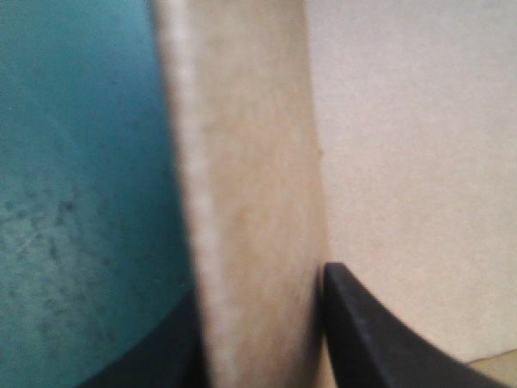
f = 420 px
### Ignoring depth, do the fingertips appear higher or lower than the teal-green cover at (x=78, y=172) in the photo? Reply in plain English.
The fingertips are lower in the photo.

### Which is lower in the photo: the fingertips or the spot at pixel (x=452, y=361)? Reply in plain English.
The spot at pixel (x=452, y=361) is lower in the photo.

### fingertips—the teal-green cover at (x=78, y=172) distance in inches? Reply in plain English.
Distance from the fingertips to the teal-green cover at (x=78, y=172): 4.1 inches.

